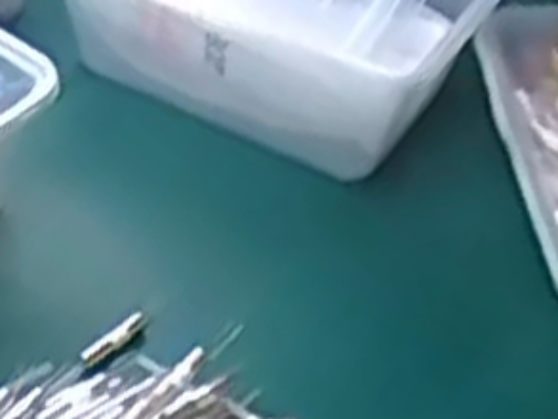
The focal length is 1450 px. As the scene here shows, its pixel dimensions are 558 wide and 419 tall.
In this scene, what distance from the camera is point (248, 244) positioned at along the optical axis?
584mm

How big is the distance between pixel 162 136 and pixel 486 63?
13.3cm

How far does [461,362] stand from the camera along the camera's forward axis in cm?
55.6

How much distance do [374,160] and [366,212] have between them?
2.1 cm

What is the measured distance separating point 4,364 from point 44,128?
3.63 inches

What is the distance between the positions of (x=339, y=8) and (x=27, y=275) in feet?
0.556

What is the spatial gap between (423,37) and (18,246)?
0.189m

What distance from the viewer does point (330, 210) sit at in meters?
0.581

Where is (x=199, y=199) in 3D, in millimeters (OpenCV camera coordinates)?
(-32, -4, 581)

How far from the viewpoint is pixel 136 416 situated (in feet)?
1.465

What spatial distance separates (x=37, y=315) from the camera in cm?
55.1

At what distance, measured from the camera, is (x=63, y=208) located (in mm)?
551

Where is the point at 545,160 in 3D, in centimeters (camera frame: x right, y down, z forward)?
(9.9, -1.8, 56.2)

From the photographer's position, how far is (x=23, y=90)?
1.636 feet

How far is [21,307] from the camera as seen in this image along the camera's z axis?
21.62 inches

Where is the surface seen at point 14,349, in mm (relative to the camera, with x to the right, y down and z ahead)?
(-101, 54, 549)

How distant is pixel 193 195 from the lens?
58.0cm

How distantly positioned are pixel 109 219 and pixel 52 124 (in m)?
0.043
